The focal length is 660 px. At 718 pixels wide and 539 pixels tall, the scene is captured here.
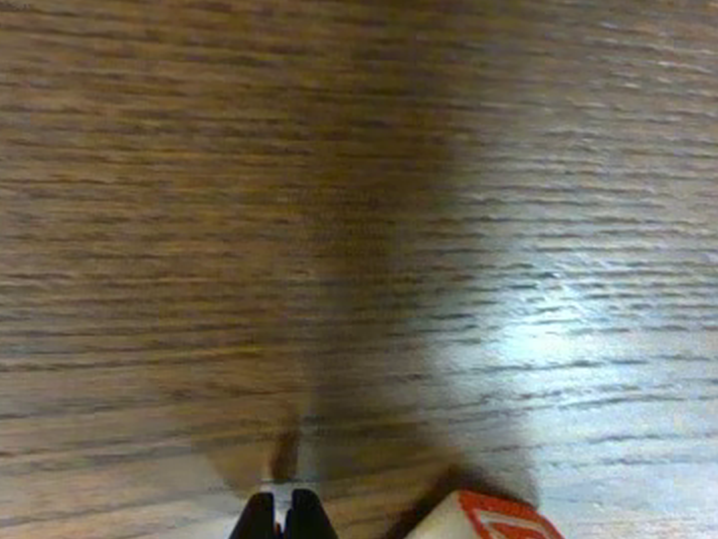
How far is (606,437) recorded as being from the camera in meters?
0.115

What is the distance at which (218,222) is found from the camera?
2.94 inches

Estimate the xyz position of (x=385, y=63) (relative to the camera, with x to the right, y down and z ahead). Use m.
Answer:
(0.003, -0.022, 0.072)

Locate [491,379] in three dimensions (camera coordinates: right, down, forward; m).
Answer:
(0.020, 0.016, 0.100)

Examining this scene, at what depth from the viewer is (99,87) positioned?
0.210ft

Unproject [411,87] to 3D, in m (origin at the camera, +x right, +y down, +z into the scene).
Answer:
(0.006, -0.020, 0.075)

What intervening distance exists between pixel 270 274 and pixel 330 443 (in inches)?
1.21

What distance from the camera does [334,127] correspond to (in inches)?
2.91

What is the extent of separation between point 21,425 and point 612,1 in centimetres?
8.7

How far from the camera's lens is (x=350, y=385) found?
92mm

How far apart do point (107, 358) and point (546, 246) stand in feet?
0.195

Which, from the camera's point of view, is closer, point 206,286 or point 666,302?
point 206,286

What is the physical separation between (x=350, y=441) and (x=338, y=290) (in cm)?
2.7

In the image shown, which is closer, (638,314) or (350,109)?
(350,109)

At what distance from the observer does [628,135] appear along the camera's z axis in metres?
0.087

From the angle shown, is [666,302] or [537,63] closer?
[537,63]

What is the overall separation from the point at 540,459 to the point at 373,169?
63 mm

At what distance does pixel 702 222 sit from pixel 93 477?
0.093 m

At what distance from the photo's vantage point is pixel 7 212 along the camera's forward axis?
67 mm

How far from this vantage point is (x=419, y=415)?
9.9 centimetres

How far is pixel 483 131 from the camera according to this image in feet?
0.263
